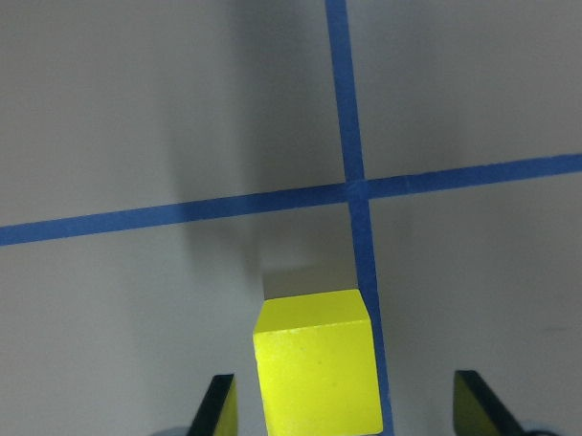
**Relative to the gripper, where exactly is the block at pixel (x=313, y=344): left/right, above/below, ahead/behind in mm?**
left 11, up 8 and forward 24

